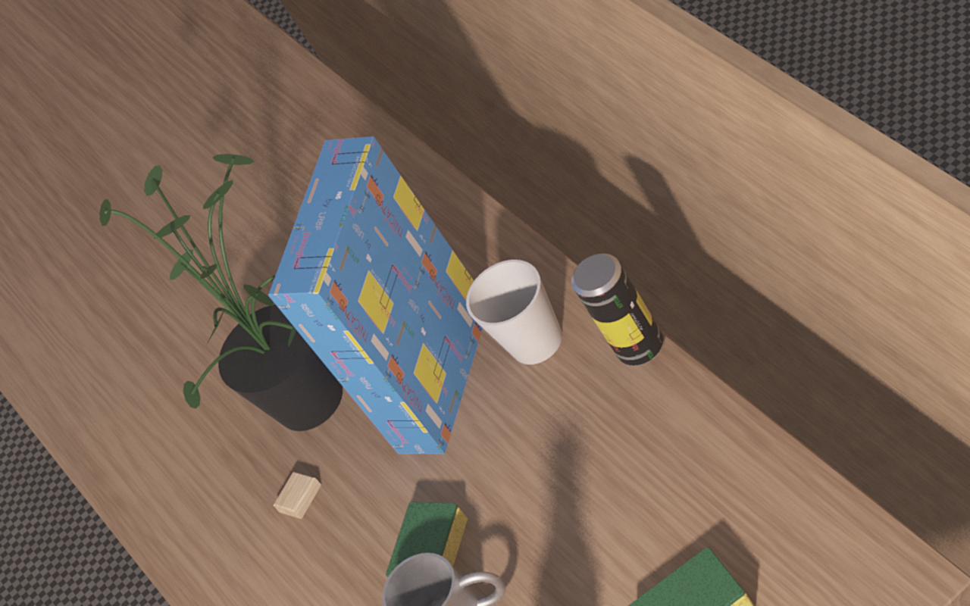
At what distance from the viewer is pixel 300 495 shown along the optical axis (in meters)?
2.322

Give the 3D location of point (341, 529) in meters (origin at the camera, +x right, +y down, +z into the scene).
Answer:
(-0.152, 0.239, 2.295)

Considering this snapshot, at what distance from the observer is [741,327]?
8.564 feet

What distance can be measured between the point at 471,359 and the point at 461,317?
0.049 meters

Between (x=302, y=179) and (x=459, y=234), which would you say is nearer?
(x=459, y=234)

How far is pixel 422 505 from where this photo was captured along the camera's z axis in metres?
2.227

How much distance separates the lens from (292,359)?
2.321 metres

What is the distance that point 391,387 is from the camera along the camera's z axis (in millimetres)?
2205

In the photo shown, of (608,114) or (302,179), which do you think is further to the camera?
(302,179)

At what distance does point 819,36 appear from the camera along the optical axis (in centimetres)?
350.5

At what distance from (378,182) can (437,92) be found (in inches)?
34.81

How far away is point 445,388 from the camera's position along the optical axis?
7.549 ft

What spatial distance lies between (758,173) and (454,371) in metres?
0.430

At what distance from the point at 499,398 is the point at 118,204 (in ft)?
2.289

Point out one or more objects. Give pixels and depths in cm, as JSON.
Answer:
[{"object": "sponge", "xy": [429, 532], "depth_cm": 220.3}, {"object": "block", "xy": [297, 495], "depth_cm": 232.4}]

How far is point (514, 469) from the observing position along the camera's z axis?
2247mm

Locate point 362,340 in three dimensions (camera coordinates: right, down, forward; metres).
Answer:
(-0.121, 0.037, 2.155)

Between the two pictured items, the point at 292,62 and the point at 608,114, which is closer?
the point at 608,114
